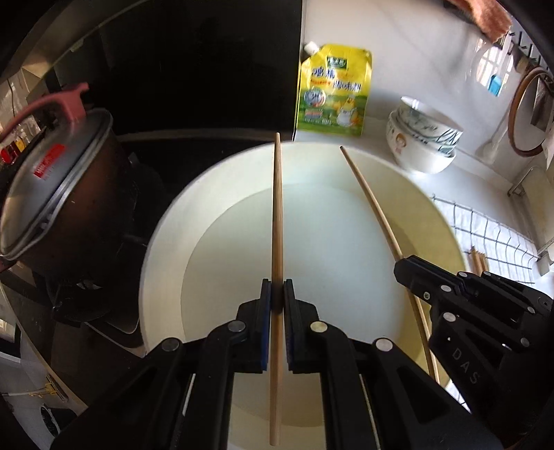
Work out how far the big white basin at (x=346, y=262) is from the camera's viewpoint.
Around 20.3 cm.
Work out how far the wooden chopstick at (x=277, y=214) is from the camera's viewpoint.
Around 14.6 cm.
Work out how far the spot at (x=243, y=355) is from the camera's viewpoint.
Around 6.7 cm.
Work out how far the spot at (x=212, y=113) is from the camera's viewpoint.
Around 31.4 cm.
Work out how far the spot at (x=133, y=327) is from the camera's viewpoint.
Around 17.7 cm.
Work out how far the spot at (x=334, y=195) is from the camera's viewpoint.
Around 24.2 cm.
